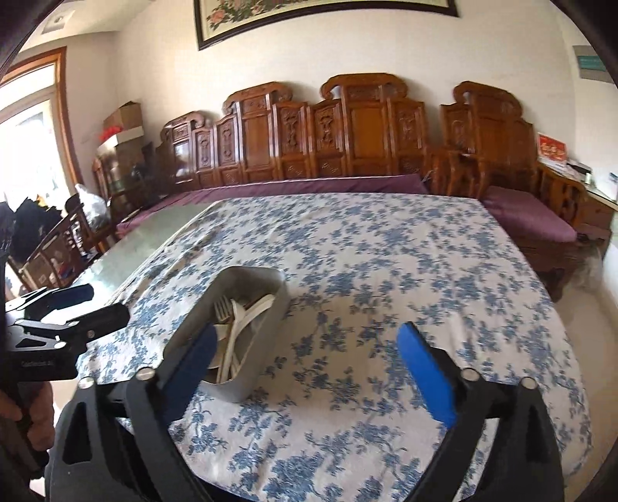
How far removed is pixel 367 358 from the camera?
0.931 feet

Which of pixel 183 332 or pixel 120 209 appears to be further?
pixel 120 209

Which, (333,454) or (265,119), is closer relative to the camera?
(333,454)

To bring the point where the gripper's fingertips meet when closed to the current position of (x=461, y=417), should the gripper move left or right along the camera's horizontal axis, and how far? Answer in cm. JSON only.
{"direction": "right", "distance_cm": 4.6}

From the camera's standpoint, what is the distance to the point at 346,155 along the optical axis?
1299mm

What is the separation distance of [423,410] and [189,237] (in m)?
0.720

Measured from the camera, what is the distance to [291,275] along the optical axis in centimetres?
45.1

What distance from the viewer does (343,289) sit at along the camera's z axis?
40.0 cm

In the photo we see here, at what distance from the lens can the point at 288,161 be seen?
1.412 m

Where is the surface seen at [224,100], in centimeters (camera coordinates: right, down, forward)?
(-60.0, -115.5, 136.1)

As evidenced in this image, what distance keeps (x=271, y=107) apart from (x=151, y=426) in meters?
1.634

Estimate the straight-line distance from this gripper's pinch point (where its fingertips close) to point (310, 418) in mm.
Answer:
172

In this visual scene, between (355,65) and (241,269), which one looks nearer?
(241,269)

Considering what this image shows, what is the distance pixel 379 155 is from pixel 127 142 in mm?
2021

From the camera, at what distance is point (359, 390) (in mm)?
249

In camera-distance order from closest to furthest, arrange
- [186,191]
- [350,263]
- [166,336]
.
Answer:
[166,336], [350,263], [186,191]

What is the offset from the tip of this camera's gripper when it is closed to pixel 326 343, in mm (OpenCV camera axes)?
(25, 77, 186)

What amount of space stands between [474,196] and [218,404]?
103.7 cm

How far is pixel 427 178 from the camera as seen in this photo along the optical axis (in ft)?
3.578

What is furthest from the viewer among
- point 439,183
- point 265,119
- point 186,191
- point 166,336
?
point 186,191

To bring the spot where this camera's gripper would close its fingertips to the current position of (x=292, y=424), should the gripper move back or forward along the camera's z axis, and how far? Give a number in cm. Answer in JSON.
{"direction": "forward", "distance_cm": 9.3}

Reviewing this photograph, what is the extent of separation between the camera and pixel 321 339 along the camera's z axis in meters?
0.321

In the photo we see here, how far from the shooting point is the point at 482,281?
0.355 meters

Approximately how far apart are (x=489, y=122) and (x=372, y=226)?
1.246 m

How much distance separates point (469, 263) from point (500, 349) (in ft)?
0.686

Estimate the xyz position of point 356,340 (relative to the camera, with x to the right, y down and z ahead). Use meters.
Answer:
(0.068, 0.110, 0.311)

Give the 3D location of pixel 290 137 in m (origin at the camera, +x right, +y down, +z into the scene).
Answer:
(-0.109, -0.773, 1.352)
